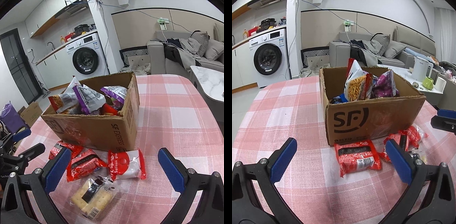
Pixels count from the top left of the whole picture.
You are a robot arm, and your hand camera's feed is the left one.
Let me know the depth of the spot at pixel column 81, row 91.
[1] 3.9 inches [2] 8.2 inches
[2] 8.2 inches
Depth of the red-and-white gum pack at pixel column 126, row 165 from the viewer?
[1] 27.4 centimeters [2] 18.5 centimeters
[2] 18.5 centimeters
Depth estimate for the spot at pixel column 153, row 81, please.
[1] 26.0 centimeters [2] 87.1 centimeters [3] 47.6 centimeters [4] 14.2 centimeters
[3] 47.6 centimeters
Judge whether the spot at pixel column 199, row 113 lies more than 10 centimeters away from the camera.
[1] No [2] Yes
[2] Yes
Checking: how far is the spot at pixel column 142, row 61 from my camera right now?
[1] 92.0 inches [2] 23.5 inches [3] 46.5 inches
[1] 92.0 inches
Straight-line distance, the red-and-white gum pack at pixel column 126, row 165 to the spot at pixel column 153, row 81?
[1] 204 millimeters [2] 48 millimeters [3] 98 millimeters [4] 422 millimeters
[4] 422 millimeters
